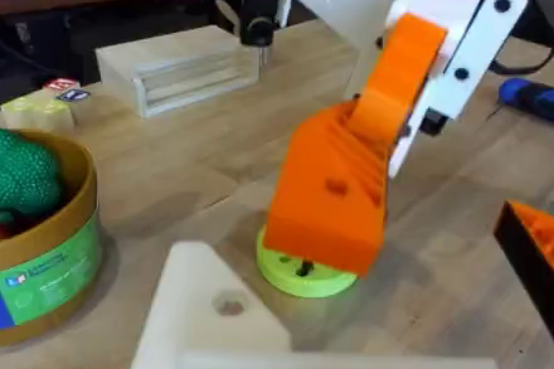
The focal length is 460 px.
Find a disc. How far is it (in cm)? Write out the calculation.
Pixel: (305, 278)
Endpoints: (257, 251), (337, 292)
Size in pixels = sqrt((337 - 257)^2 + (292 - 251)^2) = 90 px
Actual size ≈ 7.4 cm
Depth = focal length * actual size / size in pixels = 460 * 7.4 / 90 = 37.8 cm
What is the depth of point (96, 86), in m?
0.641
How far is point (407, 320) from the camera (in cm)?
35.5
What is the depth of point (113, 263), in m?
0.385
